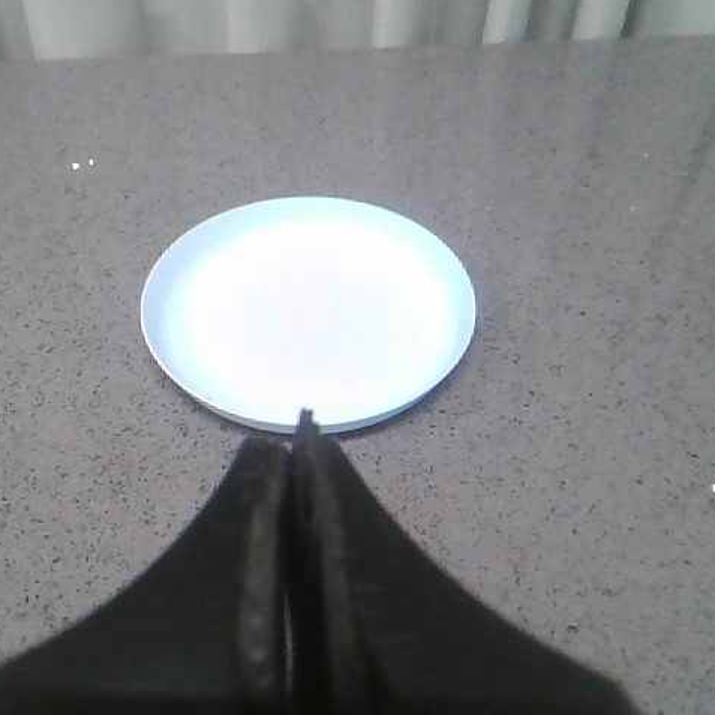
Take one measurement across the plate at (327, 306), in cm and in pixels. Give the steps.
Physical size ~ 18.1 cm
Edge pixels: (141, 314), (474, 314)
Size in the image = 474 - 141 = 333 px
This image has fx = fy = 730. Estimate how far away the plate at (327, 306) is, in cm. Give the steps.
Distance from the camera = focal length * physical size / size in the image = 730 * 18.1 / 333 = 39.7 cm
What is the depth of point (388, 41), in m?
0.678
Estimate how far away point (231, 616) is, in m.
0.067
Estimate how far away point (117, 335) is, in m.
0.417
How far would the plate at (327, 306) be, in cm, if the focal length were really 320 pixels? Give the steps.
Distance from the camera = focal length * physical size / size in the image = 320 * 18.1 / 333 = 17.4 cm
